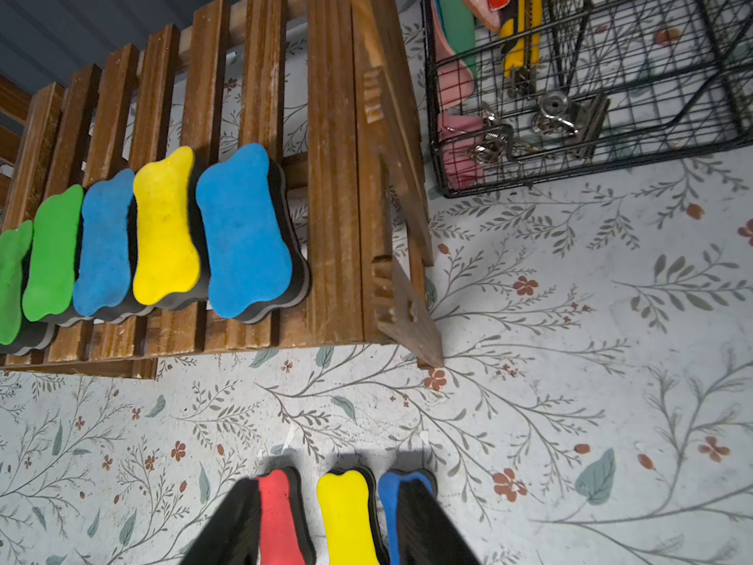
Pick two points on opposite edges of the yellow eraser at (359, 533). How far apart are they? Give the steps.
Real size ≈ 3.6 cm
Edge pixels: (327, 538), (377, 531)
Apparent size = √((377 - 327)² + (538 - 531)²) = 50 px
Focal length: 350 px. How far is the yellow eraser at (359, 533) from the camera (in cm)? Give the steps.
Distance = focal length · real size / apparent size = 350 · 3.6 / 50 = 25.2 cm
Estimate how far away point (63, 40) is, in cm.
45.1
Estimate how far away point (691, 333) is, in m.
0.217
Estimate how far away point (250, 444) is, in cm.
30.7
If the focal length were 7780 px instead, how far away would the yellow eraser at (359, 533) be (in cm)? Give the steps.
Distance = focal length · real size / apparent size = 7780 · 3.6 / 50 = 560.2 cm
